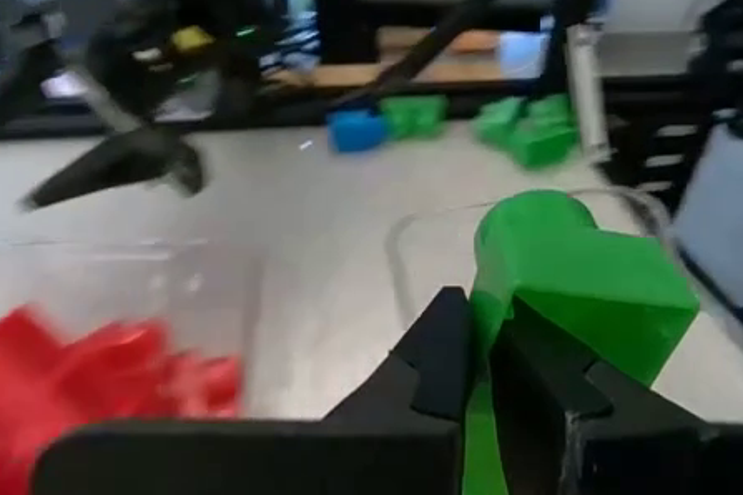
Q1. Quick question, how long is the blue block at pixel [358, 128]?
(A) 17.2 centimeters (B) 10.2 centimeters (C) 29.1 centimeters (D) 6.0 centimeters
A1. (D)

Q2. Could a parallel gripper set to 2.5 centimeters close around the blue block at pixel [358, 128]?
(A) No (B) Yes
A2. (A)

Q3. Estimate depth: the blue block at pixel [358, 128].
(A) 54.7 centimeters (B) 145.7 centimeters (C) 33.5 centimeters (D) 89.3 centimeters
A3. (A)

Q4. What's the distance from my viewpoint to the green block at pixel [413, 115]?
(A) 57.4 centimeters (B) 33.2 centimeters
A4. (A)

